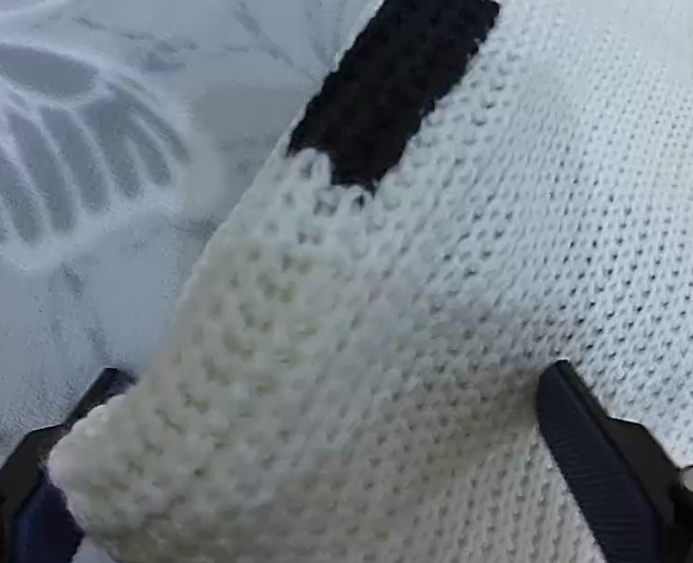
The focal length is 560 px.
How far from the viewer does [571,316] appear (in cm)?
12.0

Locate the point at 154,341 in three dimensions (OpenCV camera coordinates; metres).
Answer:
(-0.040, 0.013, 0.111)

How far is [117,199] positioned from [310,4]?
0.232ft

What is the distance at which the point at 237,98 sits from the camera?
12.2 centimetres

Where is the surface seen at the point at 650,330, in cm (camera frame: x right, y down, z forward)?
(7.9, 1.5, 12.9)

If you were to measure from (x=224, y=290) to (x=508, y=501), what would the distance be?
0.259ft

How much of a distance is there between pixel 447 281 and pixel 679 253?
0.267ft

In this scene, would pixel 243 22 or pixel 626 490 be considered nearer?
pixel 626 490

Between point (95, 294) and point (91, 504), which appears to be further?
point (95, 294)

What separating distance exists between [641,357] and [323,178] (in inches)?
3.88

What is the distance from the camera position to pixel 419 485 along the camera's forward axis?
0.333 feet

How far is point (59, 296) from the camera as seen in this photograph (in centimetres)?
10.4

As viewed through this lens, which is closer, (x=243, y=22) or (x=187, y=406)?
(x=187, y=406)

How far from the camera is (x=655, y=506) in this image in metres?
0.07

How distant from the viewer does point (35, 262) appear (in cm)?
10.2

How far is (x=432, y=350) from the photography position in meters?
0.10

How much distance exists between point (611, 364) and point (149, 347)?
0.11 meters

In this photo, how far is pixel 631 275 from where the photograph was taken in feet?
0.42

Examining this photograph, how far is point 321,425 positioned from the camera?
0.09 m

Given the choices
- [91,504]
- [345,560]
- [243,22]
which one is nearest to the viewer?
[91,504]

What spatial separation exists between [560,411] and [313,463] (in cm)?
5.2

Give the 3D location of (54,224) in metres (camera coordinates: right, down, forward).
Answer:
(-0.061, -0.011, 0.104)

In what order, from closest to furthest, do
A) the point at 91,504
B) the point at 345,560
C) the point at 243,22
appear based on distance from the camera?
the point at 91,504
the point at 345,560
the point at 243,22
